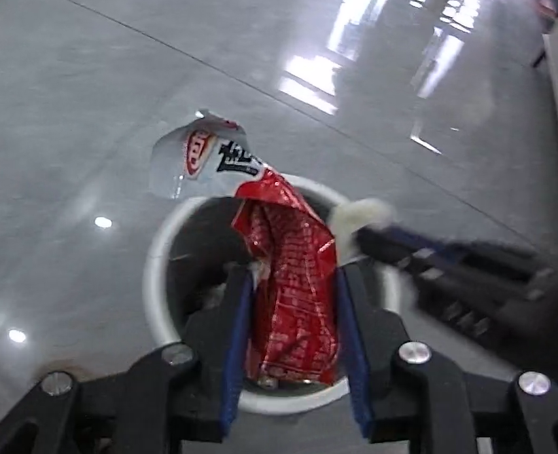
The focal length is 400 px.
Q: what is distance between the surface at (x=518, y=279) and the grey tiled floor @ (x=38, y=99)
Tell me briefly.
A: Best guess: 90.0 cm.
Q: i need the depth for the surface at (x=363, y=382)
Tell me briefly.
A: Its depth is about 7.8 cm.
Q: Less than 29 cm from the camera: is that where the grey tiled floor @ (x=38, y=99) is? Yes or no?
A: No
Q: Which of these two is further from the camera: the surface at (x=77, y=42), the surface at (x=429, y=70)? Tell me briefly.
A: The surface at (x=429, y=70) is the farther one.
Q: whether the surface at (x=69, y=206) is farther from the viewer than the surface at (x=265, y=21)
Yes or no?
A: No
